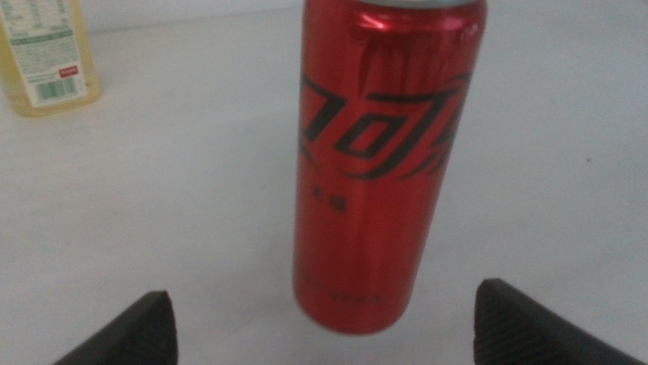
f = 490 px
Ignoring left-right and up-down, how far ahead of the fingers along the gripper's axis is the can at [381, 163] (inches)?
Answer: The can at [381, 163] is 2.2 inches ahead.
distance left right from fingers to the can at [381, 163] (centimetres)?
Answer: It's 1.9 centimetres right.
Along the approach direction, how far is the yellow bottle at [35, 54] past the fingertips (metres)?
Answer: About 0.243 metres along the axis.
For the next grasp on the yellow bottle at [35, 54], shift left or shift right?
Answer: I'm going with left.
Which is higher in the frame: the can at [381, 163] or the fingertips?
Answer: The can at [381, 163] is higher in the frame.
